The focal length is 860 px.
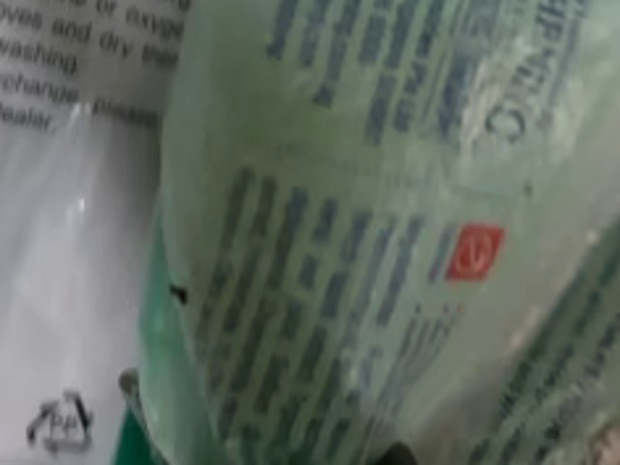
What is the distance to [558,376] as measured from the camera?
107 mm

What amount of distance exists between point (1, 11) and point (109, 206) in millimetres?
24

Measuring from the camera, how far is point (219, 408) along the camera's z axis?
0.083m

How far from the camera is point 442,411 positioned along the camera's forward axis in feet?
0.317

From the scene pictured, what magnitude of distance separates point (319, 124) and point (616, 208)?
1.67 inches

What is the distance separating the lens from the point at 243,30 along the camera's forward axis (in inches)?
3.04

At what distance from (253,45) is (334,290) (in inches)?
0.97

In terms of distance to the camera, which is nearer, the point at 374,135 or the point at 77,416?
the point at 374,135

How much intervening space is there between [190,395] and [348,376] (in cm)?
1.6

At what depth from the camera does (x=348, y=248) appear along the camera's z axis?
0.083 metres

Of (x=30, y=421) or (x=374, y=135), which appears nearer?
(x=374, y=135)

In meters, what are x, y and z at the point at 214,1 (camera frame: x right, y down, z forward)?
(-0.009, -0.021, 0.077)

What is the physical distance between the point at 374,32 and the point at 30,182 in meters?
0.041

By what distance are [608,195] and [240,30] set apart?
0.161 ft

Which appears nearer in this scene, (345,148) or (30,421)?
(345,148)

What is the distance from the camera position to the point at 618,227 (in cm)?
10.3

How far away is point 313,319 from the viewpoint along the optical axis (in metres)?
0.084

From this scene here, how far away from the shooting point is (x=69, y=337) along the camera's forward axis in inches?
3.94

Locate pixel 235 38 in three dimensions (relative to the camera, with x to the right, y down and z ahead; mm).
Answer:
(-7, -18, 77)

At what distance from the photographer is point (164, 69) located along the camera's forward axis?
0.310 feet

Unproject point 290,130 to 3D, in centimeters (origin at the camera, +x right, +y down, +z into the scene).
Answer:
(-0.2, -0.9, 7.9)
